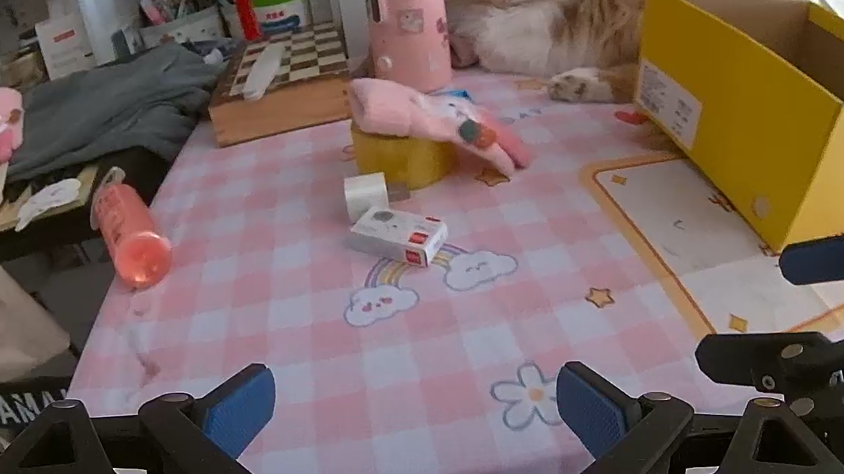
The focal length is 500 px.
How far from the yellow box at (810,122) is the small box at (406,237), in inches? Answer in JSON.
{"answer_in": 10.2}
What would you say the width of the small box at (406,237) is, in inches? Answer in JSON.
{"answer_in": 1.3}
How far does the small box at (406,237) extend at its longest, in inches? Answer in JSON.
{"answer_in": 2.3}
